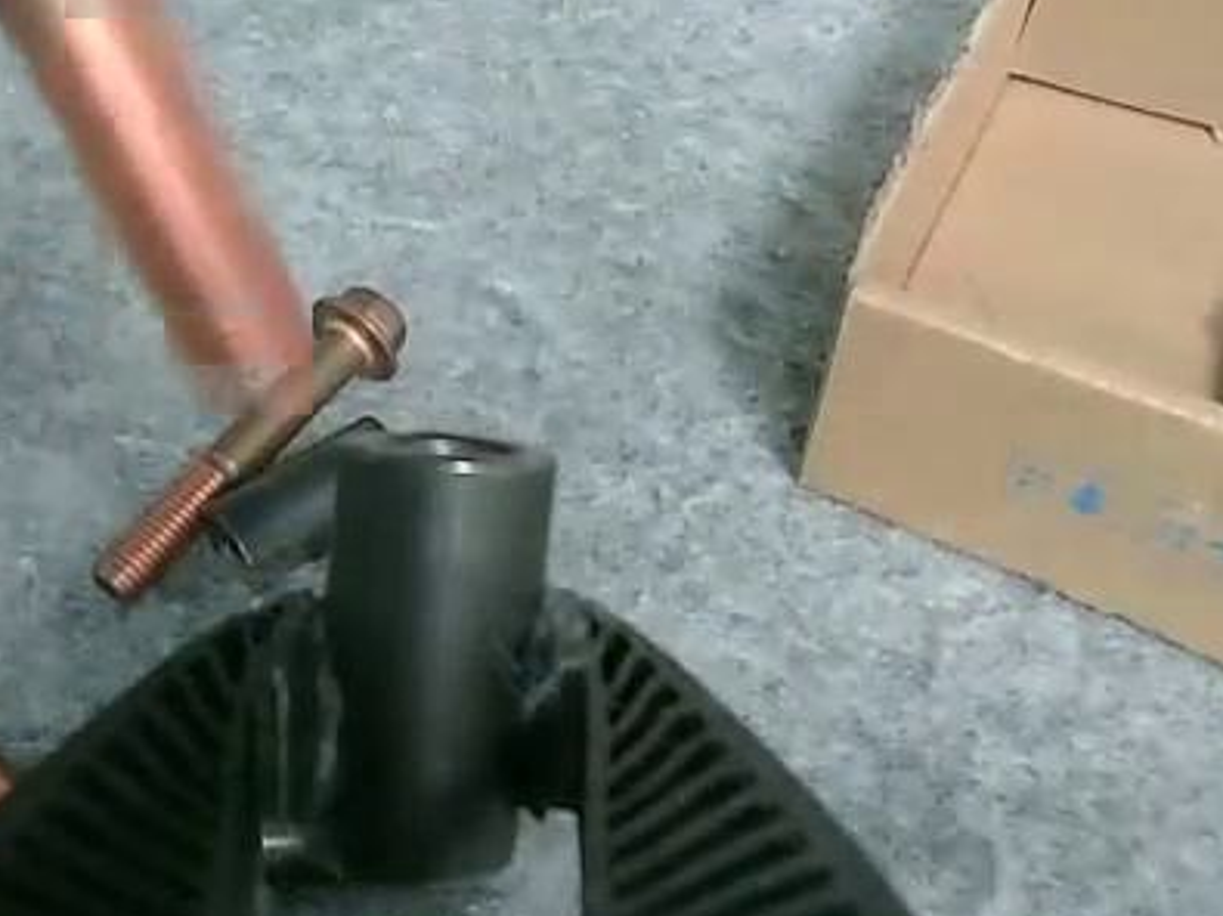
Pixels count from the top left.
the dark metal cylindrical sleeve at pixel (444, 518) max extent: 3.7 centimeters.
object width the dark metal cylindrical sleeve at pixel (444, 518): 1.6 centimeters.
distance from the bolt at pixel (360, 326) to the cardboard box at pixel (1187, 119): 20.3 centimeters.
